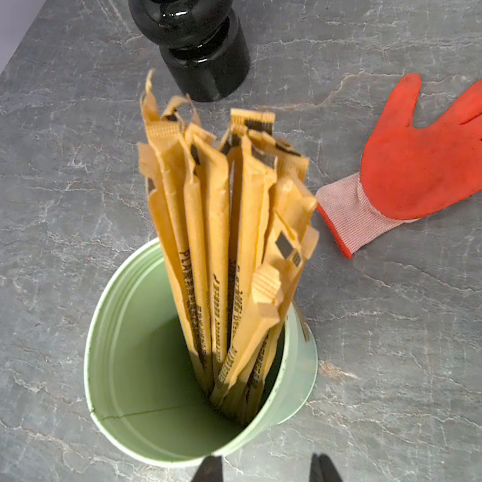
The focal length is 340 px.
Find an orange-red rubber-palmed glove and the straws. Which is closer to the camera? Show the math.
Orange-red rubber-palmed glove: at (443, 156), depth ≈ 30.8 cm
Straws: at (225, 240), depth ≈ 13.2 cm
Compare the depths: 13.2 < 30.8
Closer: straws
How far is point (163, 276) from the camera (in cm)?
19.9
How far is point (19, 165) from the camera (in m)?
0.438
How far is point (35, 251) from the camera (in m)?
0.396
